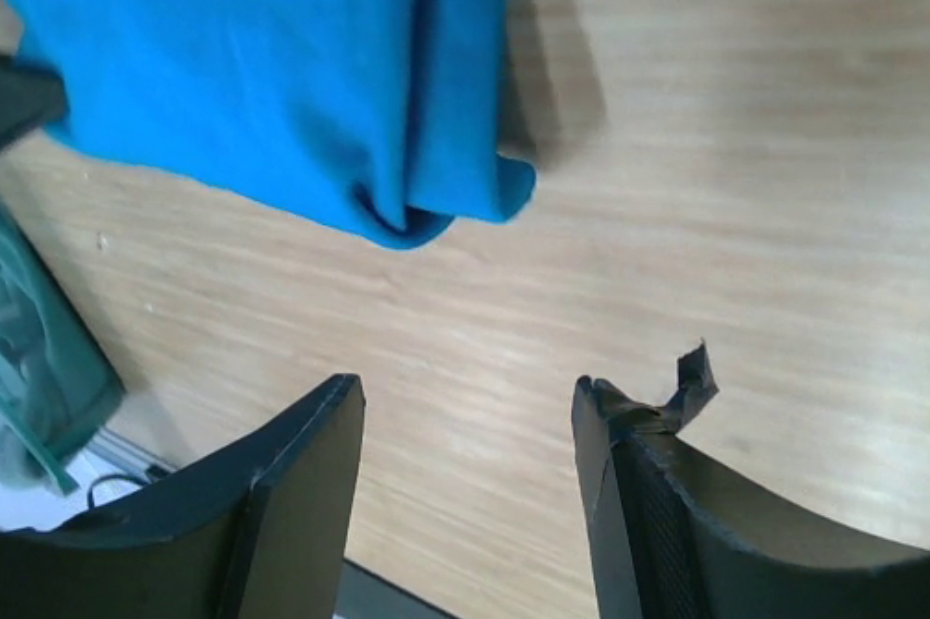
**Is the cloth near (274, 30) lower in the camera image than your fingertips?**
Nope

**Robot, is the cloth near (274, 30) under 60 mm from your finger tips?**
Nope

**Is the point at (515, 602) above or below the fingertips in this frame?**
Below

